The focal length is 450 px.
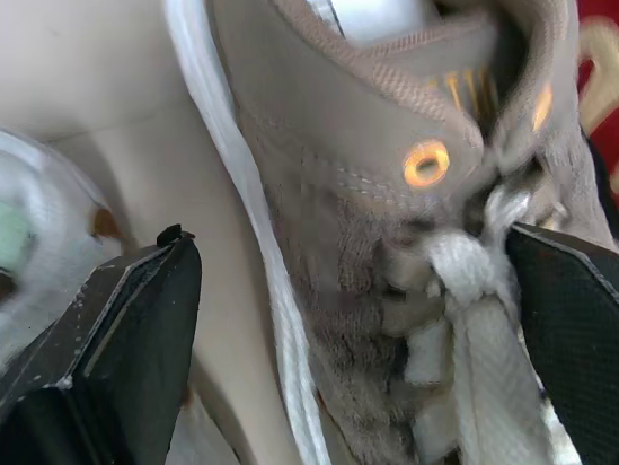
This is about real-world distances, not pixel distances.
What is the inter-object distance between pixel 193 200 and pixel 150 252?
61 mm

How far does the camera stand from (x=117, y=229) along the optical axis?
0.136m

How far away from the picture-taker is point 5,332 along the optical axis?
0.319 feet

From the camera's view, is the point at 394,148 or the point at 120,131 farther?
the point at 120,131

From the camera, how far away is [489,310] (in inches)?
3.28

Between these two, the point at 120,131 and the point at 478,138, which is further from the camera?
the point at 120,131

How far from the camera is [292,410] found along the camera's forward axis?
117 mm

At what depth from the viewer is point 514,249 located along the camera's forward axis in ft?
0.293

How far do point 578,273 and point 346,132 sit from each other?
0.147ft

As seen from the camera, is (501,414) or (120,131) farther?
(120,131)

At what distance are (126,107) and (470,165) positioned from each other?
11.3 cm

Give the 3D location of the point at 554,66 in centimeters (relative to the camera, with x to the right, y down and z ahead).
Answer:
(4.6, -3.1, 8.2)

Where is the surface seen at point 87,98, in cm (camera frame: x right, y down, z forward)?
(-7.4, -4.5, 14.3)

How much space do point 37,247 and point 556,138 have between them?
12.2 centimetres

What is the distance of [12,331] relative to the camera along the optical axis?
0.098 m

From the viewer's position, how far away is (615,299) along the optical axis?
0.214 ft

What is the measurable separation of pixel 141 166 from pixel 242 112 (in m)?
0.063

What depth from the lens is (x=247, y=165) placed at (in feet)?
0.359

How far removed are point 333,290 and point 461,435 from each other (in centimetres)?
3.6

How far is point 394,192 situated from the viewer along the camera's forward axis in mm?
81

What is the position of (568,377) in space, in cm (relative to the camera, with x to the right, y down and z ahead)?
(4.4, 2.4, 7.5)
